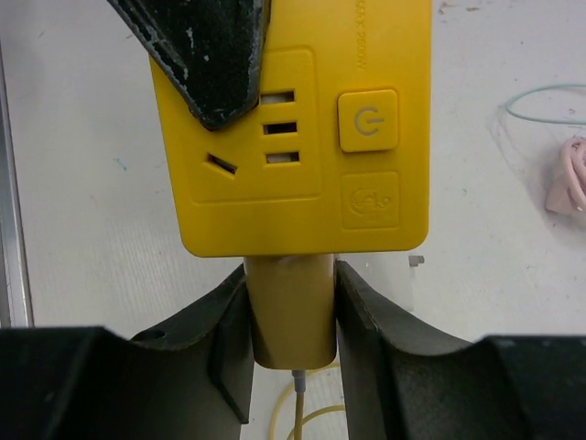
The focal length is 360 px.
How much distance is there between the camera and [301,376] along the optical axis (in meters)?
0.133

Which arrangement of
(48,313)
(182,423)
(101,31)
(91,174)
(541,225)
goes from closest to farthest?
(182,423), (48,313), (91,174), (541,225), (101,31)

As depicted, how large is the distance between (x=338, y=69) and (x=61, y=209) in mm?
300

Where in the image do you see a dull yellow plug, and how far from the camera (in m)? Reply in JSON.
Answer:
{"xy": [293, 313], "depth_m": 0.109}

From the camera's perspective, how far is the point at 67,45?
1.128 ft

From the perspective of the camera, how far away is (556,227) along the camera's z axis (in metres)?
0.332

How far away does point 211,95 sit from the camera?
70 millimetres

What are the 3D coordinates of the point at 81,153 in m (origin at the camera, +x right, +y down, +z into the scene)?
(-0.190, -0.062, 0.309)

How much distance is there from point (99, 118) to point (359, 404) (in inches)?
13.17

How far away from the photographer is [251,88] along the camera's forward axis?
69mm

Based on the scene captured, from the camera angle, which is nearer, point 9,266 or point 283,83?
point 283,83

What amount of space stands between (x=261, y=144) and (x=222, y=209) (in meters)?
0.018

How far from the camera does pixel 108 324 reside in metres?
0.266

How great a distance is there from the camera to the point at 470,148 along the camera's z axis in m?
0.351

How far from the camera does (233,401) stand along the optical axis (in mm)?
88

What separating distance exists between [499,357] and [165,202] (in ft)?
0.987

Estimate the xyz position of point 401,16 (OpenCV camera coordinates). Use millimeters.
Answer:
(19, -39, 67)

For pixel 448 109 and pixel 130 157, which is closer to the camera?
pixel 130 157

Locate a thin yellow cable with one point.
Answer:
(298, 412)
